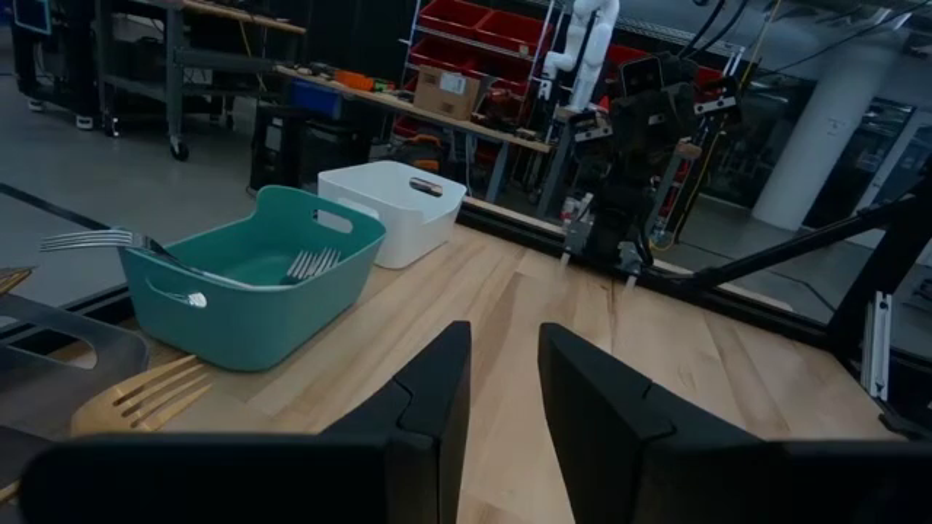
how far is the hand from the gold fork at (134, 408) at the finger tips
approximately 191 mm

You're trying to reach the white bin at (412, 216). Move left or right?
left

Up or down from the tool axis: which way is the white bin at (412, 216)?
down

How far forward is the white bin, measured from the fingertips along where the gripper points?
approximately 432 mm

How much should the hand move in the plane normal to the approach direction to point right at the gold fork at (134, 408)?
left by 159 mm; down by 74 mm

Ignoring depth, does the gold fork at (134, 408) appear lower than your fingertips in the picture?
yes

